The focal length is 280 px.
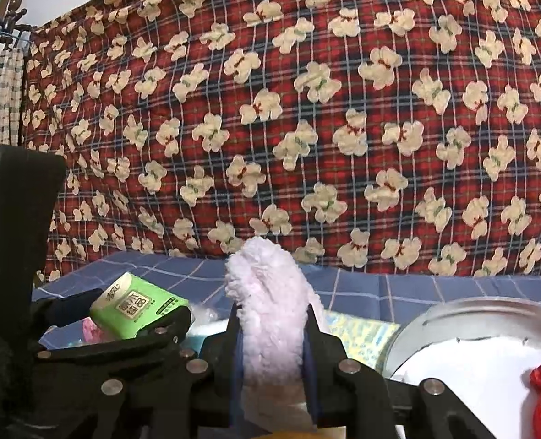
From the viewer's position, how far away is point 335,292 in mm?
419

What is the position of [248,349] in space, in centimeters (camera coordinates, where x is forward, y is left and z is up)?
(9.7, 0.8, -4.9)

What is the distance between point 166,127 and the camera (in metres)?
0.518

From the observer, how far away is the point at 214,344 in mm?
88

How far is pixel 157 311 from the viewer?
0.166 metres

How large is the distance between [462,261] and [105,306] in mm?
555

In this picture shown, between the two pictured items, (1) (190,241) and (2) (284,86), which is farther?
(1) (190,241)

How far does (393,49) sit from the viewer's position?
1.227 feet

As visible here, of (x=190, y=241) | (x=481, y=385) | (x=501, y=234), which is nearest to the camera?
(x=481, y=385)

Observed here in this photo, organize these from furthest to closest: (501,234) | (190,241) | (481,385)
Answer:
(190,241), (501,234), (481,385)

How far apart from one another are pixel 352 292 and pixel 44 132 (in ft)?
3.258

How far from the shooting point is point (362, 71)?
0.399 meters

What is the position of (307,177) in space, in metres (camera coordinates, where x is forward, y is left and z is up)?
(0.475, -0.062, 0.072)

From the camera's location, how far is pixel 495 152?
37.9cm

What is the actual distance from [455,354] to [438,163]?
1.040 feet

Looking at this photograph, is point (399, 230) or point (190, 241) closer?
point (399, 230)

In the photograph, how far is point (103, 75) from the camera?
1.765 feet

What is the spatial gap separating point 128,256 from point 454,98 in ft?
2.487

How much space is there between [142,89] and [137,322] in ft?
1.733

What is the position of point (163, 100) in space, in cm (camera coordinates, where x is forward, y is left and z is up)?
(50.2, 21.4, 24.4)

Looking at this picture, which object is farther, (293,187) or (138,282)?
(293,187)

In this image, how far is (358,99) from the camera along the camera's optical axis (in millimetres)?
416

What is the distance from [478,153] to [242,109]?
1.408 ft
